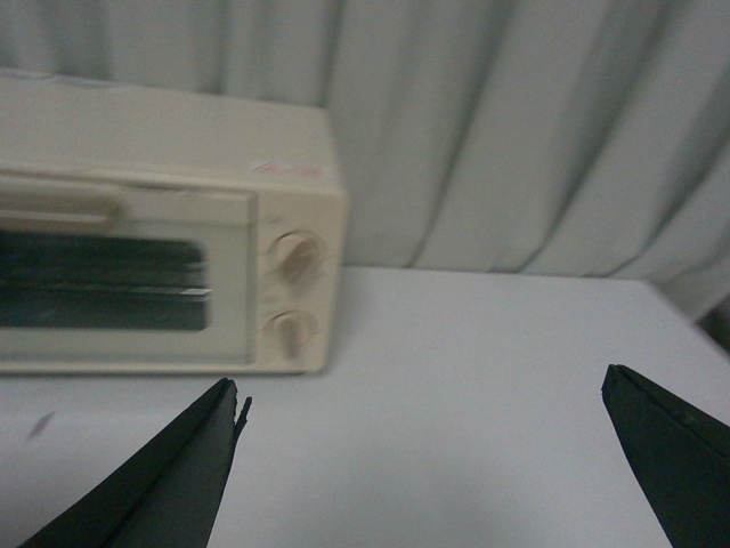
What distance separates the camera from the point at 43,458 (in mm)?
335

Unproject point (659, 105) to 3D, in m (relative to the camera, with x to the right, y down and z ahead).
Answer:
(0.325, -0.193, 0.498)

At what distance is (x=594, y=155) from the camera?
0.54m

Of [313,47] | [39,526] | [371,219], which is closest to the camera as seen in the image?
[39,526]

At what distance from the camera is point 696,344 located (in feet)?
1.94

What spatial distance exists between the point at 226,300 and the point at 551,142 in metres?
0.39

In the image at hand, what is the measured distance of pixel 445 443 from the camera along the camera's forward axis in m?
0.40

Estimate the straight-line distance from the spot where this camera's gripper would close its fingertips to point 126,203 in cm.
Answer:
25.4

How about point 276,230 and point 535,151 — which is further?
point 535,151

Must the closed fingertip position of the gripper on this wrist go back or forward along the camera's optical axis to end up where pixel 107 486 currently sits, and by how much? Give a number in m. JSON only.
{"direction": "back", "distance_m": 0.032}

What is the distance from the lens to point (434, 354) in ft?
1.63

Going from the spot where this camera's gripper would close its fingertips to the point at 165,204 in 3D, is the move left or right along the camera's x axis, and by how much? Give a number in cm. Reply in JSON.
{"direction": "left", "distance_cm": 13.7}

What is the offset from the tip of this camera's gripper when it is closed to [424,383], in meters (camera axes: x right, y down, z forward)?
(0.052, 0.082, 0.358)

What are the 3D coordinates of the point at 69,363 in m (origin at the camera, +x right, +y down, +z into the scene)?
(-0.244, 0.069, 0.369)

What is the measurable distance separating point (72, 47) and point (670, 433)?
1.702ft

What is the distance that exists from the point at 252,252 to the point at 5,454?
0.782 ft

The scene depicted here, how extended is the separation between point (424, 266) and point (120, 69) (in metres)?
0.41

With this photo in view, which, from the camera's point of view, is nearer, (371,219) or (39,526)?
(39,526)

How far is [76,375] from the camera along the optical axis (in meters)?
0.40

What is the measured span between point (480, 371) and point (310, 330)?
208 mm

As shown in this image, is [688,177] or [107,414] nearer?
[107,414]

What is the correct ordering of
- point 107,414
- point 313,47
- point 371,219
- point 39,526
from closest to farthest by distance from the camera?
point 39,526 → point 107,414 → point 313,47 → point 371,219

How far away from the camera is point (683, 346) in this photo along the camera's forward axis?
583mm

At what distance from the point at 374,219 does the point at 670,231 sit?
0.41 m

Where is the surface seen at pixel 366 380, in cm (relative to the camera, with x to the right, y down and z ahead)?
(0.1, 10.0, 44.8)

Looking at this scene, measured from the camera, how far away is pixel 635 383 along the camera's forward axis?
3.55 inches

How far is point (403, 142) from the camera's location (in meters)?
0.51
